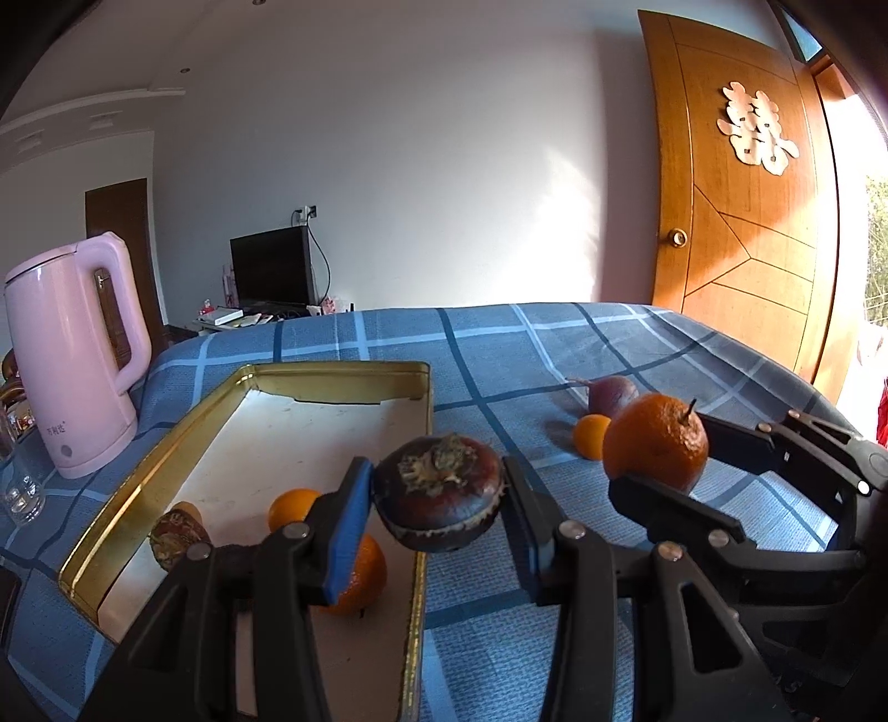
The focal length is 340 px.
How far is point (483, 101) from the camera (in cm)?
102.4
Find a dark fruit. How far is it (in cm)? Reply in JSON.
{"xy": [439, 490], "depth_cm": 9.2}
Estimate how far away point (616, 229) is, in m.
1.03
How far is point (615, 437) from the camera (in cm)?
11.5
